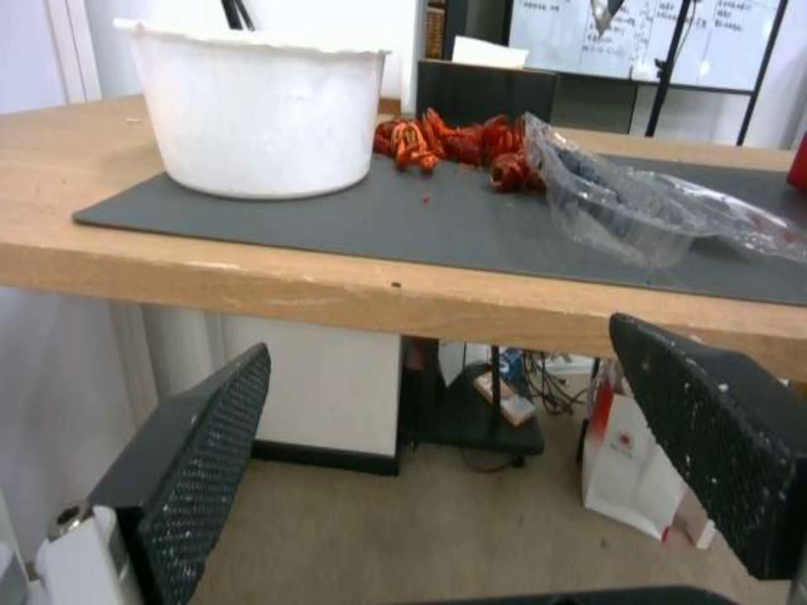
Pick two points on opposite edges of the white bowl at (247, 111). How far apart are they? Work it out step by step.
Real size ~ 18.6 cm
Edge pixels: (146, 105), (377, 119)
Size in the image = sqrt((377 - 146)**2 + (119 - 105)**2) = 231 px
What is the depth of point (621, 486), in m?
1.079
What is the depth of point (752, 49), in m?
2.191
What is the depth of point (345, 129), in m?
0.335
